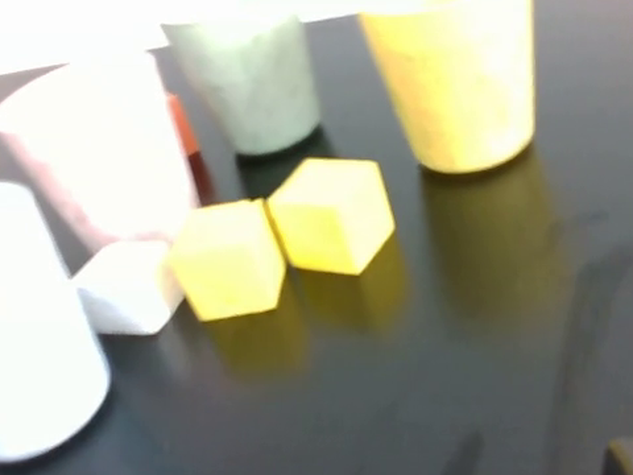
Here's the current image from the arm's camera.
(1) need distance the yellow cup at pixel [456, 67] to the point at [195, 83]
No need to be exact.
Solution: 16 centimeters
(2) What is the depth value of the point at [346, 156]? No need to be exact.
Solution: 44 centimeters
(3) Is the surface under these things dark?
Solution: Yes, it's dark.
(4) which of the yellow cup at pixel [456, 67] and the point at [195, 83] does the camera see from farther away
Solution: the point at [195, 83]
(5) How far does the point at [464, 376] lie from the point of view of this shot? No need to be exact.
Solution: 27 centimeters
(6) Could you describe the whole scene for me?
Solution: Cups in yellow, grayish green and very pale tones stand on a dark, glossy surface, with yellow and white blocks among them. Something orange-red peeks out from behind a pale cup. The left side is brightly overexposed, and the yellow objects cast soft reflections.
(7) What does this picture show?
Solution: It shows several upside-down cups and some small blocks on a dark, shiny surface.
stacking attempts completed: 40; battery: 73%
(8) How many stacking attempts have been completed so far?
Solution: 40 stacking attempts have been completed.
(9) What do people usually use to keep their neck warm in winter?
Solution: A scarf.
